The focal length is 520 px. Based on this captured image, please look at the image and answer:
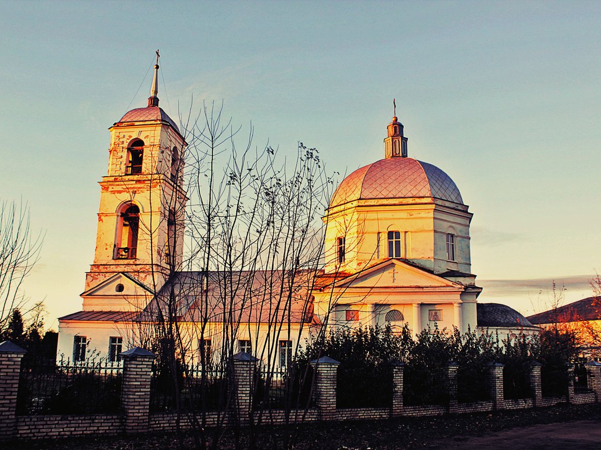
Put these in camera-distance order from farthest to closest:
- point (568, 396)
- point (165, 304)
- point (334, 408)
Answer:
point (568, 396) → point (334, 408) → point (165, 304)

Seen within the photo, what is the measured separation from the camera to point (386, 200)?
27.4m

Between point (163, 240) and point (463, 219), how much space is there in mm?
16501

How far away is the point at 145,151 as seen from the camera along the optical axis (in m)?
28.3

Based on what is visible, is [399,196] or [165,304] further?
[399,196]

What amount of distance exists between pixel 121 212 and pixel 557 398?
2273 cm

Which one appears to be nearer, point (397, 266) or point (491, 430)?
point (491, 430)

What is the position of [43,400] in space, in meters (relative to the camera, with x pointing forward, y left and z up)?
(10.53, 5.26, -3.60)

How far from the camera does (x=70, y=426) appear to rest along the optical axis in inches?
391

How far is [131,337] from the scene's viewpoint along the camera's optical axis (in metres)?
23.0

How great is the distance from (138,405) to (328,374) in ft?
14.8

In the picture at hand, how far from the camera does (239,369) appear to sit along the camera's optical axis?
1134cm

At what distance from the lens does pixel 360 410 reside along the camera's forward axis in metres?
13.2

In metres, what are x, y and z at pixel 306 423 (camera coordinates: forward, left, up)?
(11.88, -0.14, -4.57)

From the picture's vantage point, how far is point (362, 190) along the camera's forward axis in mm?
28212

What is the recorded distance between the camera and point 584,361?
2056cm

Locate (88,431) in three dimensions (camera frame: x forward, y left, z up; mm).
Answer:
(10049, 4123, -4032)

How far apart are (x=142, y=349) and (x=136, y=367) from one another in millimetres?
415

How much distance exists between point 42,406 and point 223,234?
20.6 ft

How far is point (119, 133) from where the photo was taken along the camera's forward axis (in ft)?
93.4

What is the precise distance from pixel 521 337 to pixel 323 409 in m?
11.3

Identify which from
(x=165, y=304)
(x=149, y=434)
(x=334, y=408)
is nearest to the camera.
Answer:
(x=165, y=304)

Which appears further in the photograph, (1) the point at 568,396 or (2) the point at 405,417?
(1) the point at 568,396
